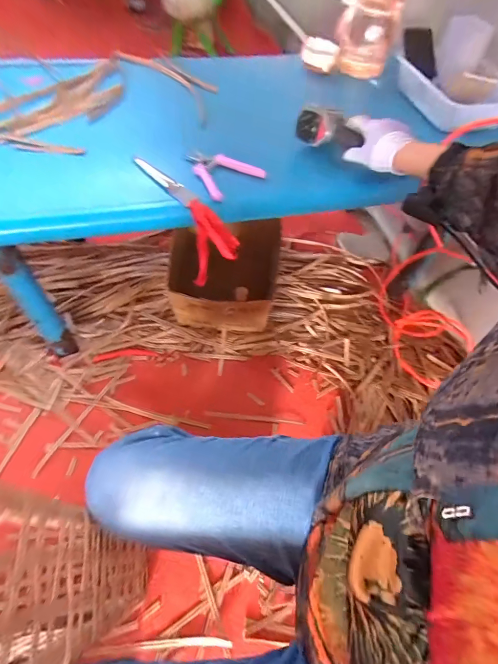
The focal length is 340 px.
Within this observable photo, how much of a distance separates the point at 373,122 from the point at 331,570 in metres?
0.637

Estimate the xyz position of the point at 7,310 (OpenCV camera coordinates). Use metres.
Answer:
(-0.706, -0.062, 0.985)

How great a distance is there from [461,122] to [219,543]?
90.5 cm

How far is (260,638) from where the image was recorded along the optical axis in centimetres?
68.3

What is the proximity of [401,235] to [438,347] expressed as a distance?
376mm

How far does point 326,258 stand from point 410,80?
1.742 feet

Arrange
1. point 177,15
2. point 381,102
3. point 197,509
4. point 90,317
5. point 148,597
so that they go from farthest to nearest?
1. point 177,15
2. point 90,317
3. point 381,102
4. point 148,597
5. point 197,509

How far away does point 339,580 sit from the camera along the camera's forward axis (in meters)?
0.301

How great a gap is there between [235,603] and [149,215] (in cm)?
79.9

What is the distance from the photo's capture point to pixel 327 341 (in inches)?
40.88

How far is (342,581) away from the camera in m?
0.300

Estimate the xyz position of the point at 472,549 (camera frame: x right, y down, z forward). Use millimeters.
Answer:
(113, 110, 171)

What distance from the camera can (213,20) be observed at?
1.859 meters

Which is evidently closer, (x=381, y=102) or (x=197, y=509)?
(x=197, y=509)

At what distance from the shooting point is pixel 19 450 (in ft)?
2.731

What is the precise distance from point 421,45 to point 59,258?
108.3 cm

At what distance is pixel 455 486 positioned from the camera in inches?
7.65

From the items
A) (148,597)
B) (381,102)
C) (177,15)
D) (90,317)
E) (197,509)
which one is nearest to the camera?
(197,509)

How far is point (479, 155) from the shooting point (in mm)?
421

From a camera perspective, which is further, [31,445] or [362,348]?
[362,348]

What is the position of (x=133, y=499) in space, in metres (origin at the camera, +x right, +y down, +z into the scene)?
(-0.126, 0.184, 0.370)

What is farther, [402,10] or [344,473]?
[402,10]

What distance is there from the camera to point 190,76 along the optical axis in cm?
80.8
